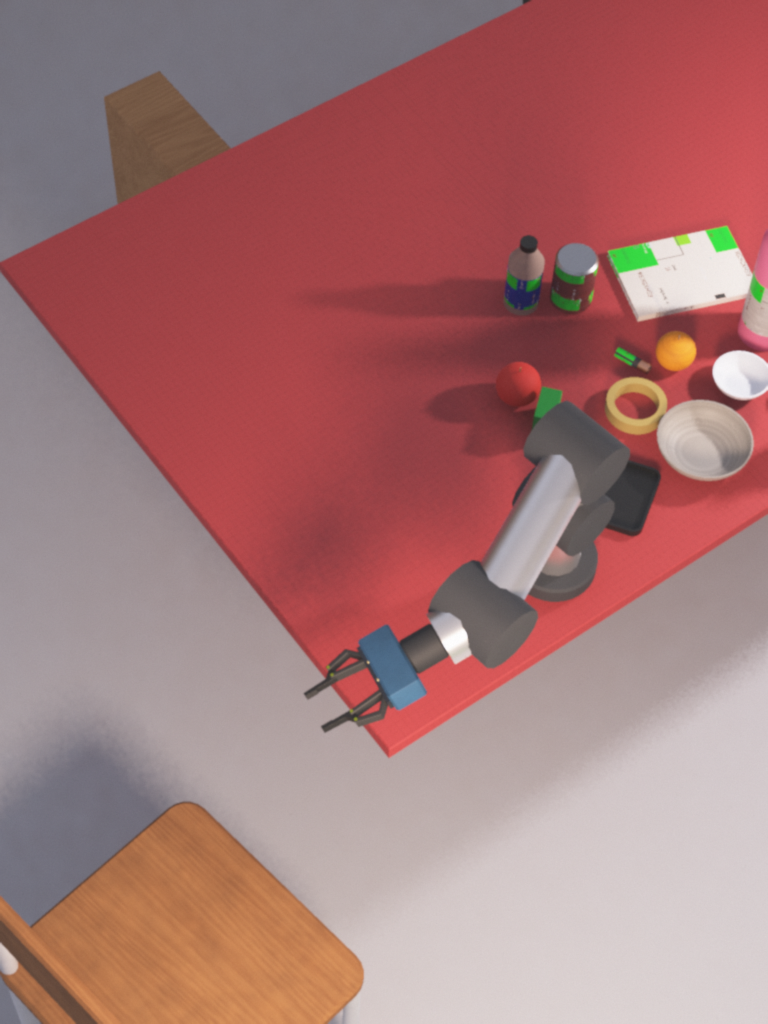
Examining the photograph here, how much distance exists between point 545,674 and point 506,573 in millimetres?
1175

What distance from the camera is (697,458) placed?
3.208 m

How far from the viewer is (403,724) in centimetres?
292.3

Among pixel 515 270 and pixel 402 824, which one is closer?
pixel 515 270

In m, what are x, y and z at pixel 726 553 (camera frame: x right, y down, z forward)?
(0.715, 0.087, 4.033)

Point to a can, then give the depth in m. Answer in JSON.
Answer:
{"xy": [573, 278], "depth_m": 3.295}

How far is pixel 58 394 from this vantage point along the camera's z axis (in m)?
4.218

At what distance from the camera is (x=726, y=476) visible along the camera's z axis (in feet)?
10.324

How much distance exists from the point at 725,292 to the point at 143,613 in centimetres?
134.2

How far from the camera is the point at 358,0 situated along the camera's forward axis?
4942 mm

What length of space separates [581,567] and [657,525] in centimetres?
17.3

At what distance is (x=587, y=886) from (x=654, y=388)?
97.7 centimetres

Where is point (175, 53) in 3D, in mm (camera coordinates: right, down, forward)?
(-520, -1143, 4817)

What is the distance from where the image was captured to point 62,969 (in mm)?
2618

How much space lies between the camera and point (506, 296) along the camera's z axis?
3360mm

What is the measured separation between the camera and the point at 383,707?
2698 millimetres

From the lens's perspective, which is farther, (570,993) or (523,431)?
(570,993)

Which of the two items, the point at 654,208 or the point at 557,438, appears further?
the point at 654,208

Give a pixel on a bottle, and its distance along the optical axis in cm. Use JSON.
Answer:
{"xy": [524, 277], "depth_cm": 329.0}
